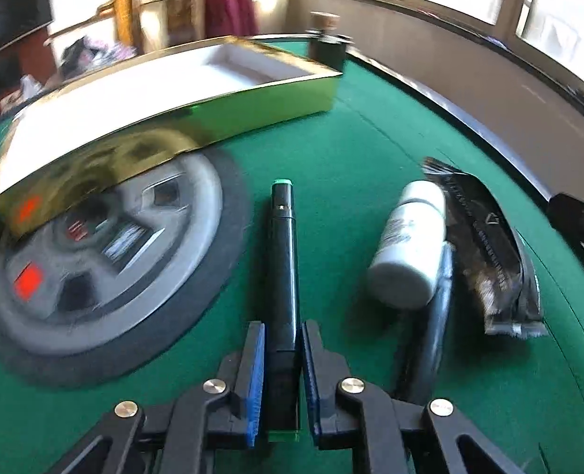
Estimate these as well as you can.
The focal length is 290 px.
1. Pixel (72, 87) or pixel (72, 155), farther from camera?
pixel (72, 87)
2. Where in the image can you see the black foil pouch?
(489, 253)
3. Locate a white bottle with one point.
(408, 244)
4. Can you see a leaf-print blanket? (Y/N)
N
